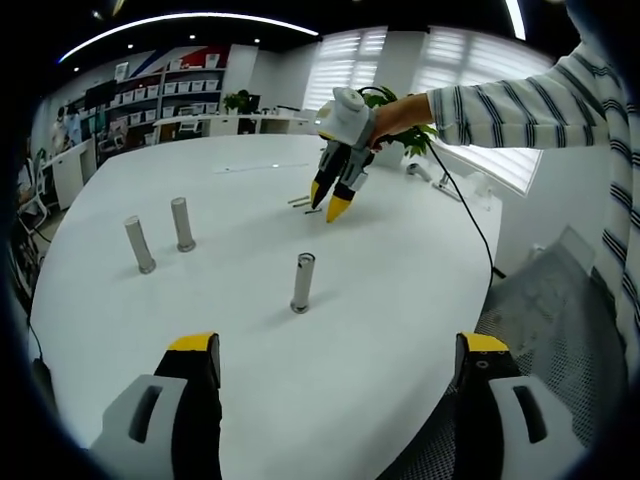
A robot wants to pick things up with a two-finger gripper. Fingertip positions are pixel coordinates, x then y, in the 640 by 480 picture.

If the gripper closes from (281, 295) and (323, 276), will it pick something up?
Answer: Yes

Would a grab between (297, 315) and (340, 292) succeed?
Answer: No

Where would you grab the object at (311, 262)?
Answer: [[287, 284], [316, 281]]

